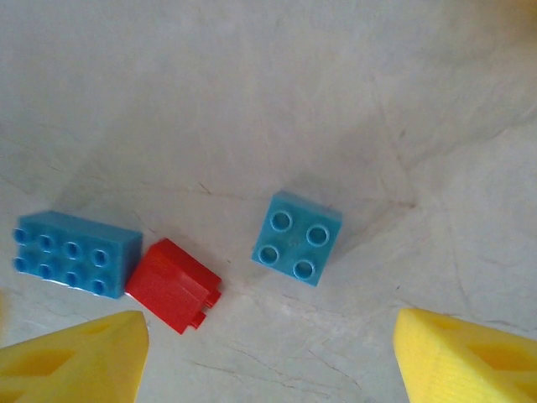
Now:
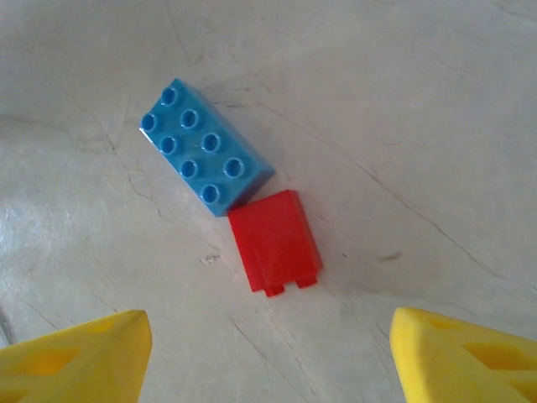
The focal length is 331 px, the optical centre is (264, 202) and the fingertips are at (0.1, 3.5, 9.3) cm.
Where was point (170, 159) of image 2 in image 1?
[56, 280]
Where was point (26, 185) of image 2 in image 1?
out of view
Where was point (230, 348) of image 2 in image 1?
[205, 383]
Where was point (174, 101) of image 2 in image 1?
[27, 236]
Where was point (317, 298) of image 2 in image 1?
[233, 304]
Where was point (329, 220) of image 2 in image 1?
[202, 243]
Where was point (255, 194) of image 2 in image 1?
[139, 260]
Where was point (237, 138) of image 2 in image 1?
[93, 231]
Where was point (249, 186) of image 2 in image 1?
[124, 261]
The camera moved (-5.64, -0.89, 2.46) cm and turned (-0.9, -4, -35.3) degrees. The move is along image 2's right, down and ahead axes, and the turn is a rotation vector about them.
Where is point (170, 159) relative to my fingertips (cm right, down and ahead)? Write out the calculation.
Match in image 1: (56, 280)
Lens distortion: small
Corrected for the turn = (56, 280) rotated by (0.9, 4, 35.3) degrees = (81, 150)
Disparity in x = 81 − 170 = -89 px
Pixels from centre = 81 − 264 = -183 px
Depth = (focal length × move right − pixels from centre × move ahead) / disparity = (331 × (-5.64) − (-183) × 2.46) / (-89) = (-1866.84 − (-450.18)) / (-89) = -1416.66 / (-89) = 15.9 cm
Right of the camera = (x − centre x) × depth / focal length = (170 − 264) × 15.9 / 331 = -4.5 cm
Down from the camera = (y − centre y) × depth / focal length = (159 − 202) × 15.9 / 331 = -2.1 cm
Offset = (right, down, depth) − fingertips = (-4.5, -2.1, 15.9) − (0.1, 3.5, 9.3) = (-4.6, -5.6, 6.6) cm
Would closing now pinch that exact spot? no
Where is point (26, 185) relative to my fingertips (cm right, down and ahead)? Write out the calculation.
Match in image 1: out of view, so can't triangulate
Depth by eye ≈ 22.1 cm
Right of the camera ≈ -16.1 cm
Down from the camera ≈ -1.2 cm
Offset = (right, down, depth) − fingertips = (-16.1, -1.2, 22.1) − (0.1, 3.5, 9.3) = (-16.2, -4.7, 12.8) cm
Would closing now pinch that exact spot? no
